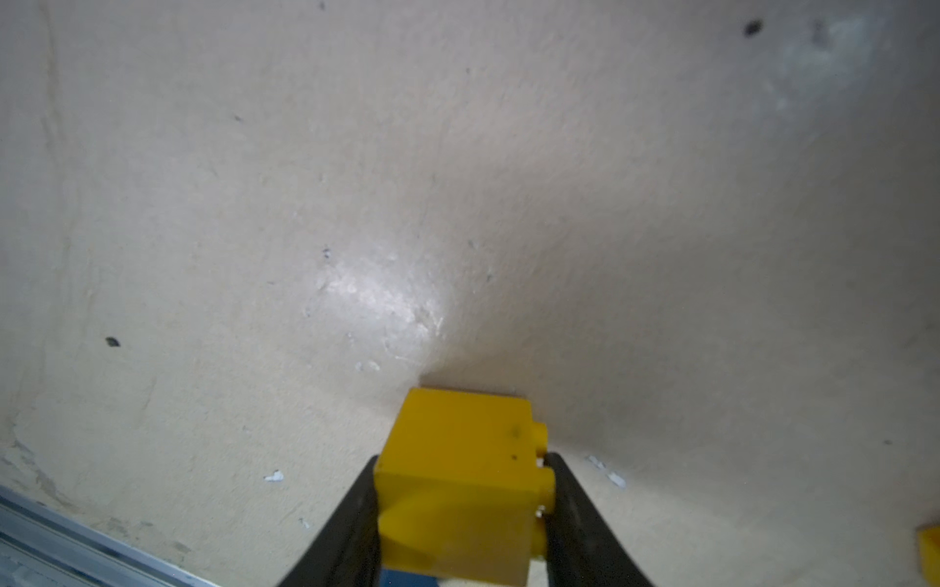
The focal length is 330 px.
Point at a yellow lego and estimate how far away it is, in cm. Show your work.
Location: (465, 485)
Opposite edges: (374, 475), (554, 496)
Size in pixels = sqrt((554 - 374)^2 + (496 - 475)^2) = 181 px
Physical size ≈ 4.3 cm
Depth = focal length * physical size / size in pixels = 330 * 4.3 / 181 = 7.8 cm
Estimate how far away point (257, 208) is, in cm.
10.4
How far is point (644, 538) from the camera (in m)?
0.117
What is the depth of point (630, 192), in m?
0.086
